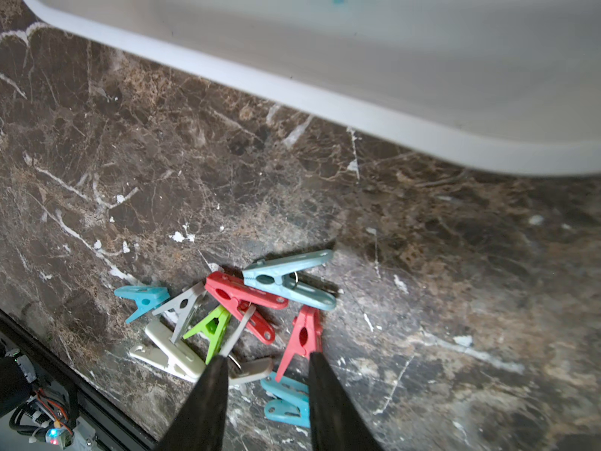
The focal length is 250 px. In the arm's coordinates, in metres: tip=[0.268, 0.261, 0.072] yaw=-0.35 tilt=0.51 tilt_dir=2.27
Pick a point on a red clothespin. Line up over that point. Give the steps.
Red clothespin: pixel (304, 343)
Spot straight below the gripper: (307, 305)
Error right in the image ~ -0.002 m
Error up in the image ~ -0.025 m
Image right, in the arm's axes = (cos(yaw), sin(yaw)) = (cos(-0.35), sin(-0.35)) = (0.939, -0.343)
Image up, in the arm's axes = (-sin(yaw), cos(yaw)) = (0.343, 0.939)
Move = error right * image right + error up * image up = -0.002 * (0.939, -0.343) + (-0.025) * (0.343, 0.939) = (-0.010, -0.023) m
Target = tip + move = (0.268, 0.261) + (-0.010, -0.023) = (0.258, 0.238) m
Distance to move = sqrt((-0.010)**2 + (-0.023)**2) = 0.025 m
Lined up before moving (within 0.02 m)? 0.025 >= 0.02, so no
